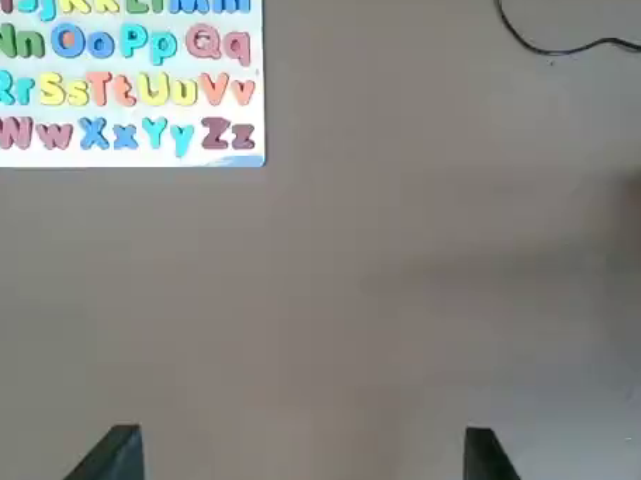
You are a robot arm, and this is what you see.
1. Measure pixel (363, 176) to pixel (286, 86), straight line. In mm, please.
around 124 mm
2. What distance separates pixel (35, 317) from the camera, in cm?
around 62 cm
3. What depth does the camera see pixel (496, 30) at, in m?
around 0.56 m
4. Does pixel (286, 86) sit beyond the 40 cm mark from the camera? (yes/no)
yes
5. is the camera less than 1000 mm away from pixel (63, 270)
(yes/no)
yes
